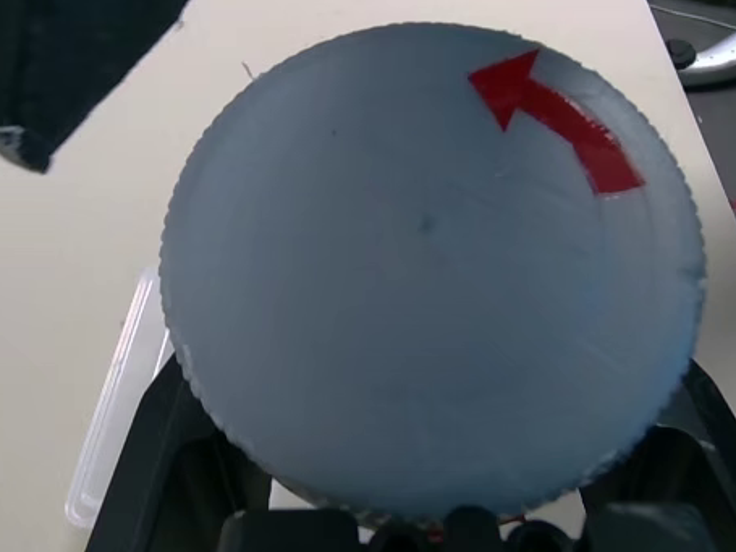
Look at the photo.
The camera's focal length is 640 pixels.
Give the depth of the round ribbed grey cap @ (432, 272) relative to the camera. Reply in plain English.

From the lens, the round ribbed grey cap @ (432, 272) is about 0.066 m away.

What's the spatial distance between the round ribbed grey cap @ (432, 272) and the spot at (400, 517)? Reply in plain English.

Measured point to point, the round ribbed grey cap @ (432, 272) and the spot at (400, 517) are 0.024 m apart.

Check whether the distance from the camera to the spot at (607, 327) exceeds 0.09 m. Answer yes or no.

No.

